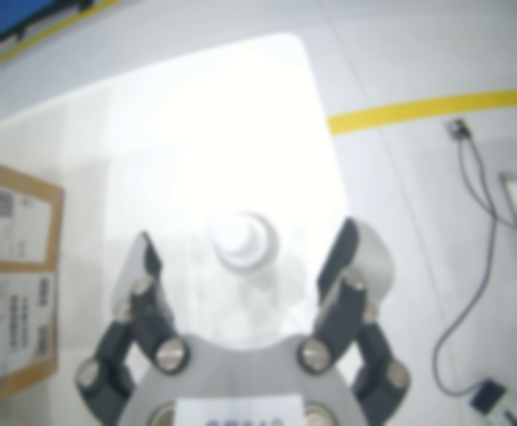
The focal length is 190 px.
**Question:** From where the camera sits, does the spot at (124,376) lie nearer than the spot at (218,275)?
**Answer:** Yes.

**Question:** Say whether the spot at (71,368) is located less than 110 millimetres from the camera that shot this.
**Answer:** No.

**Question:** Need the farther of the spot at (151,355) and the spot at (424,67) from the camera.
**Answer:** Between the spot at (151,355) and the spot at (424,67), the more distant from the lens is the spot at (424,67).

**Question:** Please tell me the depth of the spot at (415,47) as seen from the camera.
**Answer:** From the lens, the spot at (415,47) is about 949 millimetres away.

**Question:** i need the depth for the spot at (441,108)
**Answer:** In camera coordinates, the spot at (441,108) has a depth of 826 millimetres.

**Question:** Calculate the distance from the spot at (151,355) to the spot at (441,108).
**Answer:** The actual distance between the spot at (151,355) and the spot at (441,108) is close to 1331 millimetres.

